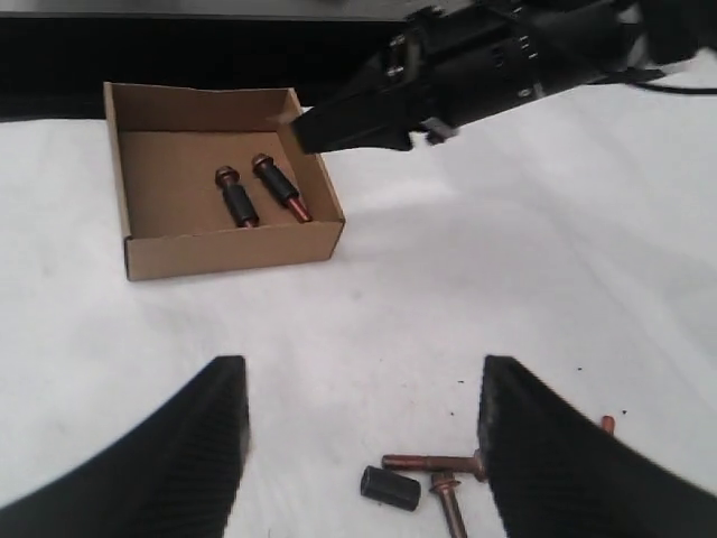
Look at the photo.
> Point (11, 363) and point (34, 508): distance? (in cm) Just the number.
31.5
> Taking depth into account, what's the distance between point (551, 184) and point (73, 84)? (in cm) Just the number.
47.4
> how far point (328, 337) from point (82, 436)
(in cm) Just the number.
16.3
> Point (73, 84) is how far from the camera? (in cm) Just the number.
49.6
